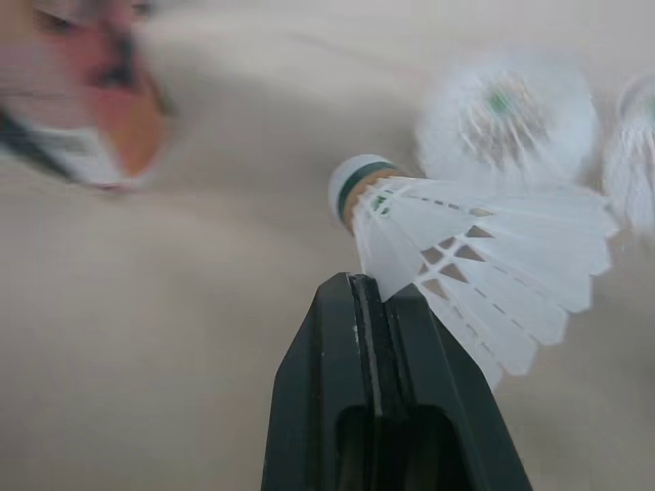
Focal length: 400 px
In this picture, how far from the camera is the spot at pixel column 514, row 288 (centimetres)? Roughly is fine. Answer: 11
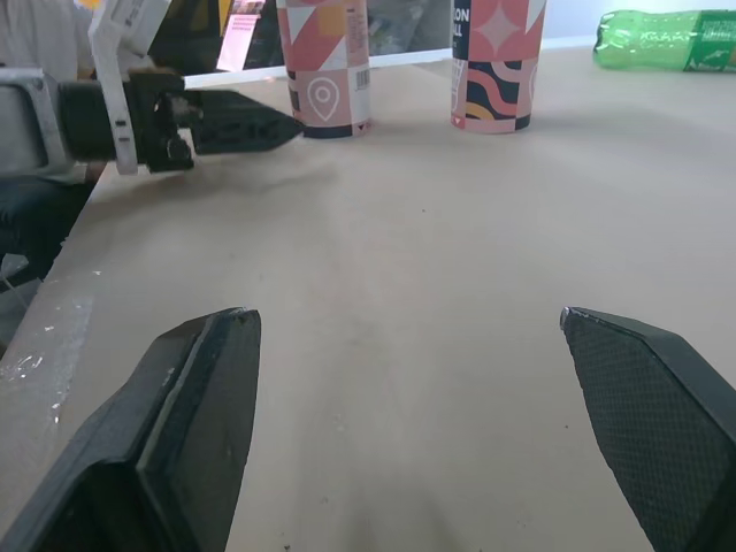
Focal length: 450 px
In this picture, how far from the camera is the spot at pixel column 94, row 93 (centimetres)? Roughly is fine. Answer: 26
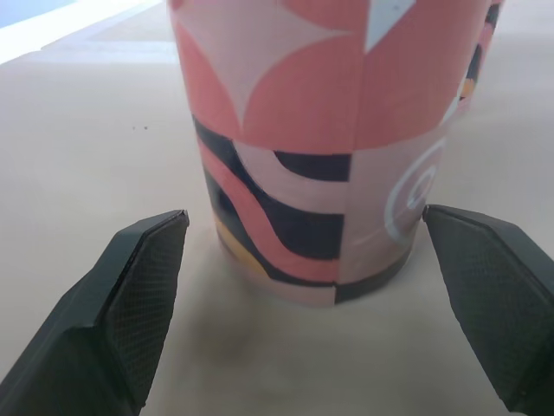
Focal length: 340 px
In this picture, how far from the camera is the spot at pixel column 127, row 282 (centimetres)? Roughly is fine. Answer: 6
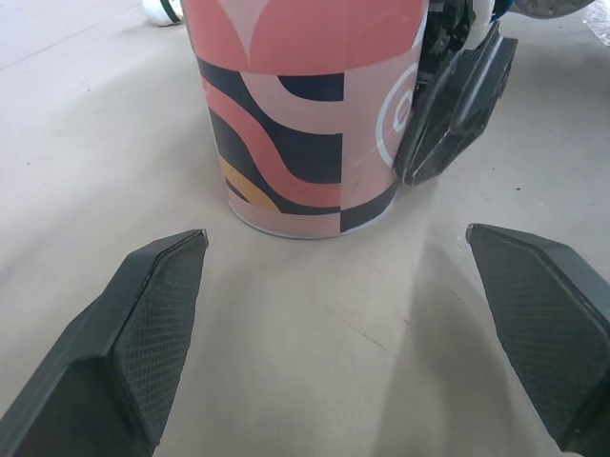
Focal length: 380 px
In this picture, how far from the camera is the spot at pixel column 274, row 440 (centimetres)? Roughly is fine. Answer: 9
